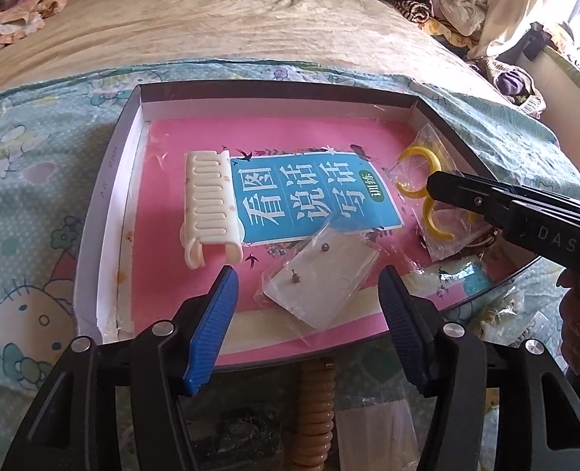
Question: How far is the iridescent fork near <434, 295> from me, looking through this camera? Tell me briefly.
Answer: I can't find the iridescent fork in this picture.

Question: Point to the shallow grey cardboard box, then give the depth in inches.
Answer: <111, 164>, 6.2 inches

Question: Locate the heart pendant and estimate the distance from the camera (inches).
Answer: The camera can't see the heart pendant from here.

